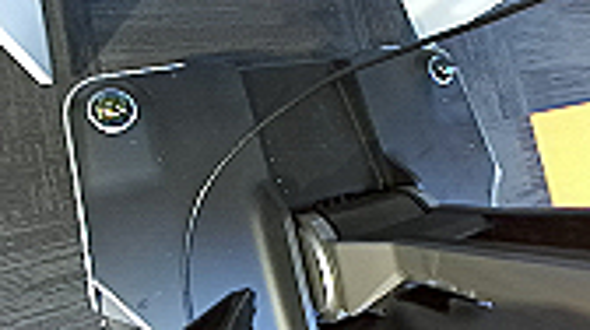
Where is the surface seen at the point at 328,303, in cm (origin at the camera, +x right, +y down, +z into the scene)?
(4.1, 14.1, 34.0)

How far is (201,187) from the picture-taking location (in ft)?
1.299

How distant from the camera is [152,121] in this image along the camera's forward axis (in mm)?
396

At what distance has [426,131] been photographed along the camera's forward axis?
53.6cm

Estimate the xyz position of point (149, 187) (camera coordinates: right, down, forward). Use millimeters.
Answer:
(-169, 17, 376)

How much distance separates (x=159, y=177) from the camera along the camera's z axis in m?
0.383

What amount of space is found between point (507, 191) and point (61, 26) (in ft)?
4.087

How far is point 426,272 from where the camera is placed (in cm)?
22.9

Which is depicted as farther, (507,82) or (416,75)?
(507,82)

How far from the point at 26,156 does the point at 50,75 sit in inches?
5.99

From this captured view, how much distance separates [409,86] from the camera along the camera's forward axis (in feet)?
1.802

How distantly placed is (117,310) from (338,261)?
0.802 ft

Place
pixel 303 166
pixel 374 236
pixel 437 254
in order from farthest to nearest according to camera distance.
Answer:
pixel 303 166
pixel 374 236
pixel 437 254

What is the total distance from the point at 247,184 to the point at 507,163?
965 millimetres

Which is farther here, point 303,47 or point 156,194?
point 303,47

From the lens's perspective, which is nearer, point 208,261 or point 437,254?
point 437,254

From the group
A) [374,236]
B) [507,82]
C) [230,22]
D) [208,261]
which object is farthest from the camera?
[507,82]

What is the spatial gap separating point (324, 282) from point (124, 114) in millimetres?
305

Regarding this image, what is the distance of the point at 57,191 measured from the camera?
56.9cm

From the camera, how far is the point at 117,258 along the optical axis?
34.8 cm

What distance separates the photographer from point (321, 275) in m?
0.342

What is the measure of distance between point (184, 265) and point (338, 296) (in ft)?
0.590

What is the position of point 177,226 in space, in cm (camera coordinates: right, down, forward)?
(-13.5, 6.3, 37.6)
